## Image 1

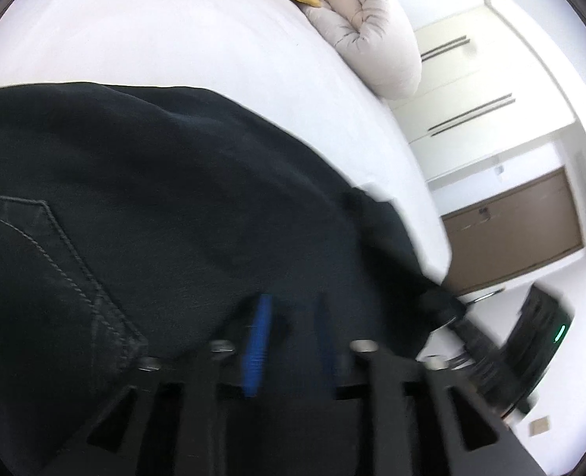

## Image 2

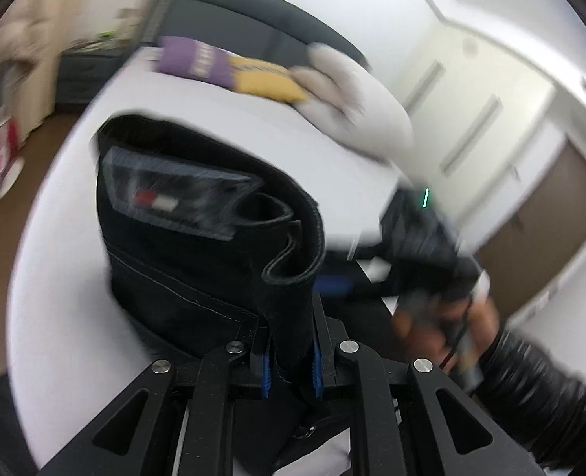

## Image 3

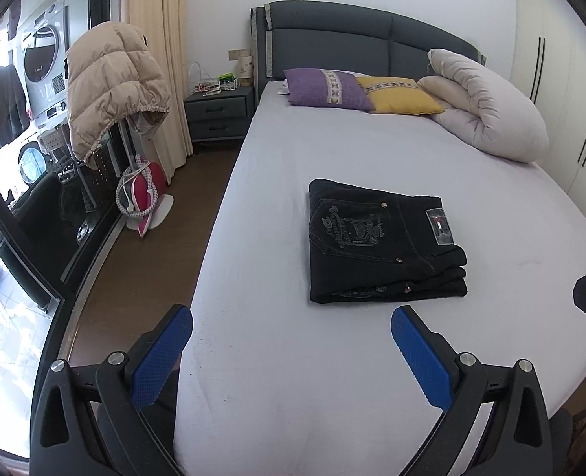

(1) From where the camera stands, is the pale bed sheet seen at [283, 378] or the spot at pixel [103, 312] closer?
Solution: pale bed sheet seen at [283, 378]
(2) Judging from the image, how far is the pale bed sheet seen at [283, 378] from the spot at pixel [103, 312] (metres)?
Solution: 1.059
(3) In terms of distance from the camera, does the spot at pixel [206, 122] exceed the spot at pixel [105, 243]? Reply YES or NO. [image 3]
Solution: YES
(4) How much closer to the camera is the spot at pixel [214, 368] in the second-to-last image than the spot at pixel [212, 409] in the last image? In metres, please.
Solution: 0.134
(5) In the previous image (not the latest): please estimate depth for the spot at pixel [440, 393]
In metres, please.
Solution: 0.055
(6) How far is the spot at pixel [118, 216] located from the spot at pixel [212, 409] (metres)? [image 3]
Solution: 1.420
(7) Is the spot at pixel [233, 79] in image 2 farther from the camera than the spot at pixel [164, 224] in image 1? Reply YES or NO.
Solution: YES
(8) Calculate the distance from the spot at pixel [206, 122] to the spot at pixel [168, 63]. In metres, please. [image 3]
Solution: 0.510
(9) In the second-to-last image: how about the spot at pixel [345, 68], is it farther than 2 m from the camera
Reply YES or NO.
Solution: NO
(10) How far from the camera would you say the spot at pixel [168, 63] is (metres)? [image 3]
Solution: 1.032
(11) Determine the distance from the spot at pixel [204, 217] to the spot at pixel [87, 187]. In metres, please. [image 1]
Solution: 0.073
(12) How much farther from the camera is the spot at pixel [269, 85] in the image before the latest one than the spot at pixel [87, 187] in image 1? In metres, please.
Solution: 1.048
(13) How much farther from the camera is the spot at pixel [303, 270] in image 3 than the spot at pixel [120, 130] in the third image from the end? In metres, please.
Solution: 0.237
